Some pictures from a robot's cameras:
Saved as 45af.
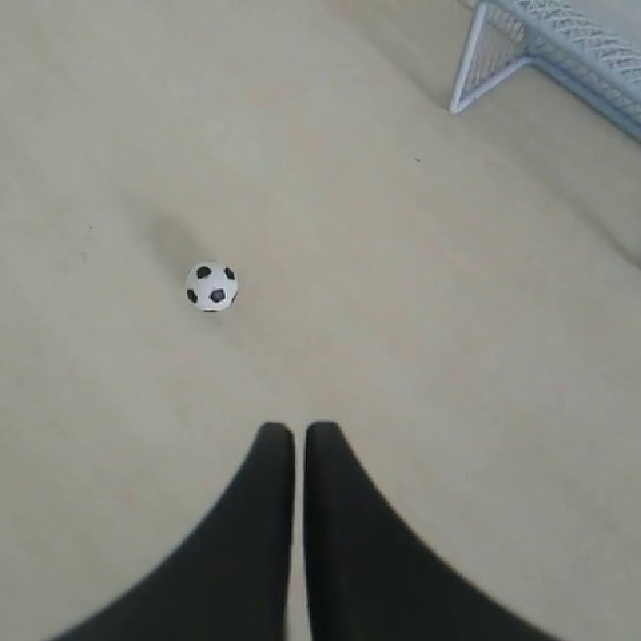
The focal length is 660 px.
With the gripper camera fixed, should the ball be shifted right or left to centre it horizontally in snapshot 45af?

right

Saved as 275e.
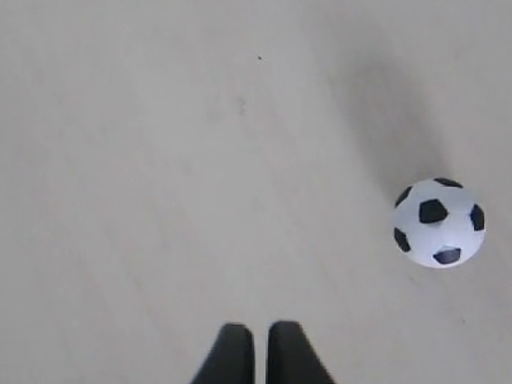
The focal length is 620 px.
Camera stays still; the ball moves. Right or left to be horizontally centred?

left

